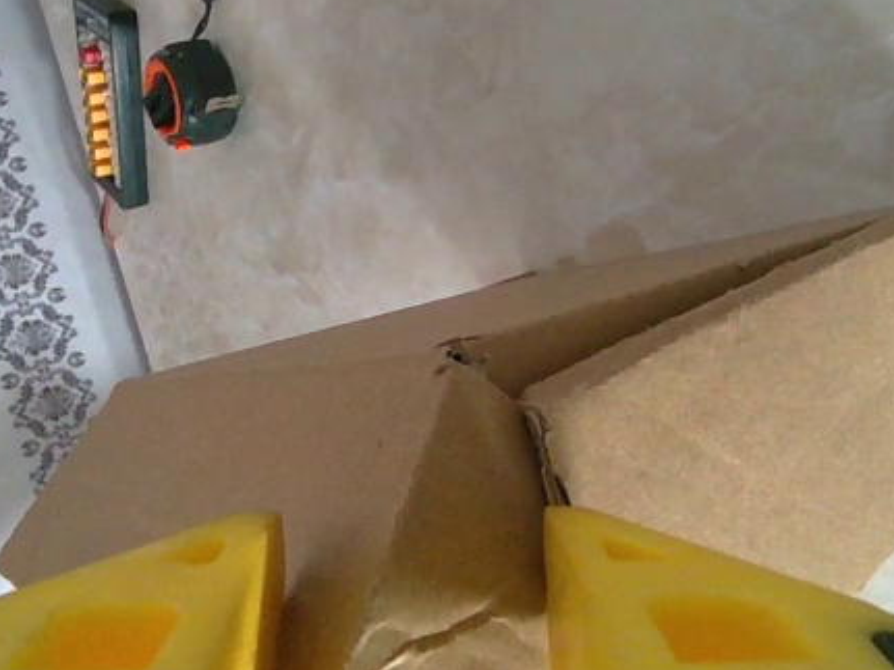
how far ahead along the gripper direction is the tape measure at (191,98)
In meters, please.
0.347 meters.
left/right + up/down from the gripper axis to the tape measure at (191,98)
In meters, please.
Left: 0.112 meters, down: 0.046 meters.
